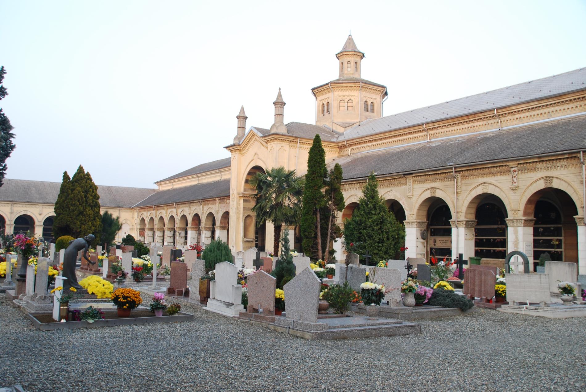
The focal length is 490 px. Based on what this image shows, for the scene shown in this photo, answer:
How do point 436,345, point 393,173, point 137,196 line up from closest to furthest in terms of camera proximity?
point 436,345, point 393,173, point 137,196

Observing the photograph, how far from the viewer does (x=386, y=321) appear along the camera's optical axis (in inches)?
392

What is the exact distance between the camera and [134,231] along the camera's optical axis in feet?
190

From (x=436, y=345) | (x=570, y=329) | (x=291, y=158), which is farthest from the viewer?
(x=291, y=158)

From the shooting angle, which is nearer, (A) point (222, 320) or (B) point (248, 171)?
(A) point (222, 320)

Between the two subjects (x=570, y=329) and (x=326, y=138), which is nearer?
(x=570, y=329)

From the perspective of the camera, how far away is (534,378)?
6652mm

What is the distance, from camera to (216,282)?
12.4 meters

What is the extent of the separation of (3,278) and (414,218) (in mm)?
18186

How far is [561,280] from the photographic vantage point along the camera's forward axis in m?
14.4

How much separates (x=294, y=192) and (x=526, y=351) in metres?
19.7

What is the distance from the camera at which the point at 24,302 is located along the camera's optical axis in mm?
11750

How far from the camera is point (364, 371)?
668 cm

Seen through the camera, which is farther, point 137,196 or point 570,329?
point 137,196

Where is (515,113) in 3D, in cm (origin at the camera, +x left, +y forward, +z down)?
(-1100, 2420, -409)

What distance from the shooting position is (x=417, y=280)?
16.5 meters

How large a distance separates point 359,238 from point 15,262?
13651 millimetres

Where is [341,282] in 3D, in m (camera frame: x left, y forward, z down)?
(-1.49, 14.93, 2.63)

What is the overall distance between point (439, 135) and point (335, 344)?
21.5m

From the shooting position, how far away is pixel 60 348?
7.64 m

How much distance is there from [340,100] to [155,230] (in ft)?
80.5

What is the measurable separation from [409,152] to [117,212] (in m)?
40.9

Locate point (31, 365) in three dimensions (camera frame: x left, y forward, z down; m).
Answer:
(3.49, 6.56, 2.27)
